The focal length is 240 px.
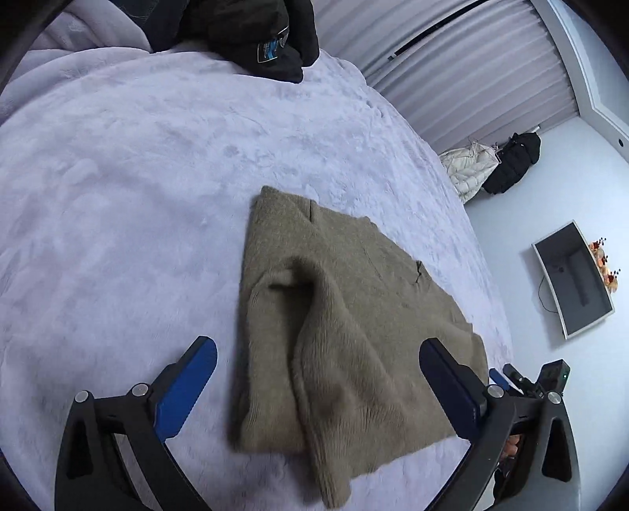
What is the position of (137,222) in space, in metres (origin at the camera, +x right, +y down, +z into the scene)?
(-0.118, -0.031, 0.127)

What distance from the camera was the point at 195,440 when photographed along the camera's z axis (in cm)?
9.6

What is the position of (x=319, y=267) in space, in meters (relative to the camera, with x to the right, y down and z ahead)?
(0.002, -0.001, 0.177)

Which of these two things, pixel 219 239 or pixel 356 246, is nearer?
pixel 219 239

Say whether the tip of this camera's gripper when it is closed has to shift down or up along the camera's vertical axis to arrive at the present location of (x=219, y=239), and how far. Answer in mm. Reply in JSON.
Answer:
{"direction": "up", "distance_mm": 56}

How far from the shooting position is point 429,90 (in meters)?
1.27

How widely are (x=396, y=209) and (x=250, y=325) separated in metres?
0.36

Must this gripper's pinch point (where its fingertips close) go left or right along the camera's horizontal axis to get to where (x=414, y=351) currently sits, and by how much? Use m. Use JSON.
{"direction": "right", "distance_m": 0.112}

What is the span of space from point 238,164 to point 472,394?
24.8 centimetres

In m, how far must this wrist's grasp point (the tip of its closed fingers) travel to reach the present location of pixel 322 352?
0.03

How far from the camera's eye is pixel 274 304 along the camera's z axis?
6.41 inches

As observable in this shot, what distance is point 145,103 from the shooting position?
0.520 feet

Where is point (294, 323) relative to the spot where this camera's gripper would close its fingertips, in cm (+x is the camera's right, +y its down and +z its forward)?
(-1.4, 0.3, 3.2)

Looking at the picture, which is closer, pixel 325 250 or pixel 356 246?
pixel 325 250

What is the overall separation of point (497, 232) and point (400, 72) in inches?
56.49

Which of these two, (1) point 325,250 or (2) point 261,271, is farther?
(1) point 325,250

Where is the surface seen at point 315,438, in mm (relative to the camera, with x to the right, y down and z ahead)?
(0, 103, 121)

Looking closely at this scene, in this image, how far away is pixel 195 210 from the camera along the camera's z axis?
163 millimetres

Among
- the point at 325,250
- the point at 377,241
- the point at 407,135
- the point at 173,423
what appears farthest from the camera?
the point at 407,135

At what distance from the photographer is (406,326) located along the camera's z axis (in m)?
0.26

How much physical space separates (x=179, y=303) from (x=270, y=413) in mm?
85

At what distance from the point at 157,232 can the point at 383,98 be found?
1399 millimetres

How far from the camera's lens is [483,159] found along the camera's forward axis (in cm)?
152.0

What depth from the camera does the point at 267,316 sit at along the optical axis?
0.512 ft

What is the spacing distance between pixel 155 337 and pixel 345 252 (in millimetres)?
195

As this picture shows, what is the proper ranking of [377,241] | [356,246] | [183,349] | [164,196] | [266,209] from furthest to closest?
[377,241] > [356,246] > [266,209] > [164,196] > [183,349]

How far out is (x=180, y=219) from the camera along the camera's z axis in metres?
0.15
